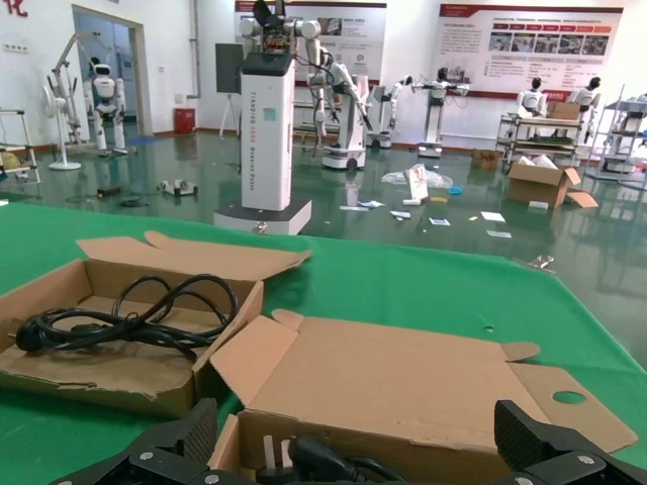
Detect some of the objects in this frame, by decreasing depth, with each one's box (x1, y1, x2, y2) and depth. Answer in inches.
- red box: [174, 108, 196, 133], 268.7 in
- white humanoid robot: [368, 76, 413, 149], 259.1 in
- white humanoid robot: [412, 68, 469, 158], 256.9 in
- wall poster: [235, 1, 386, 84], 247.1 in
- white humanoid robot: [507, 77, 547, 139], 240.8 in
- wall poster: [434, 4, 623, 100], 238.9 in
- white humanoid robot: [567, 77, 602, 146], 228.8 in
- white humanoid robot: [84, 65, 128, 157], 214.8 in
- white humanoid robot: [310, 47, 372, 170], 206.0 in
- clear plastic bag: [381, 170, 454, 189], 197.1 in
- white standing fan: [42, 85, 81, 171], 190.8 in
- open brown cardboard box: [507, 164, 598, 208], 172.8 in
- white humanoid robot: [214, 0, 320, 234], 92.1 in
- black power cable: [16, 274, 239, 360], 15.9 in
- open brown cardboard box: [0, 231, 310, 417], 15.2 in
- open brown cardboard box: [210, 310, 637, 485], 13.0 in

